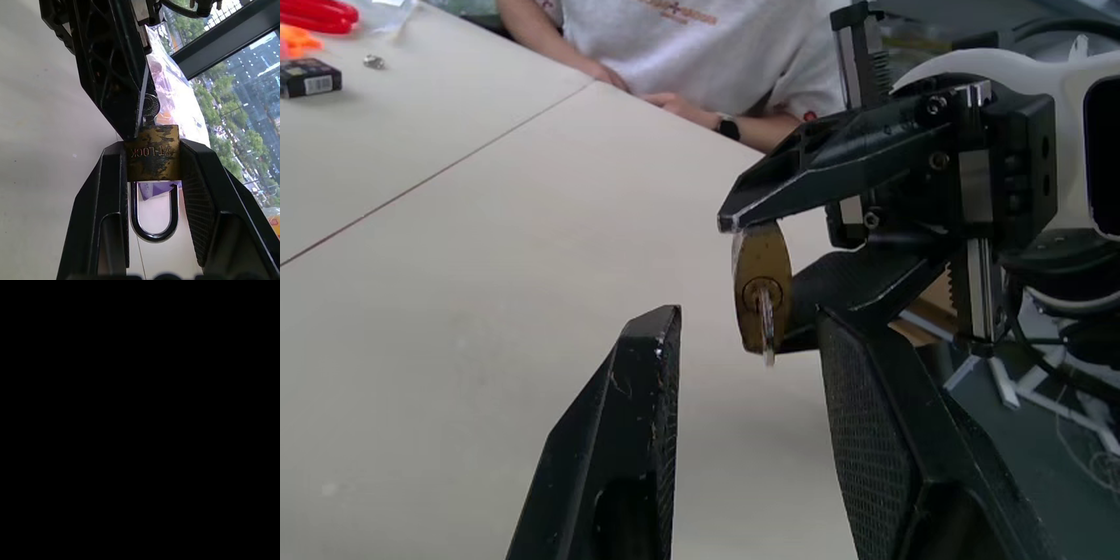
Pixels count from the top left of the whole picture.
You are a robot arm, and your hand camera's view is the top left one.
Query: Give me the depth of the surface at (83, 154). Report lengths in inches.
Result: 11.6 inches from the camera.
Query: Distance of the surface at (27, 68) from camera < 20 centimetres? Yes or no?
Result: No
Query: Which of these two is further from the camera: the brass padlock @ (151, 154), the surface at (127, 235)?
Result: The farther one is the brass padlock @ (151, 154).
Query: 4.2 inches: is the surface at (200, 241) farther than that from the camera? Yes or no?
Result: No
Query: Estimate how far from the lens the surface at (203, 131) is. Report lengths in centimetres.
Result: Estimated at 41.5 centimetres.
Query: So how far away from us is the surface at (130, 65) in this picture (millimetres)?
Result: Roughly 89 millimetres from the viewpoint.
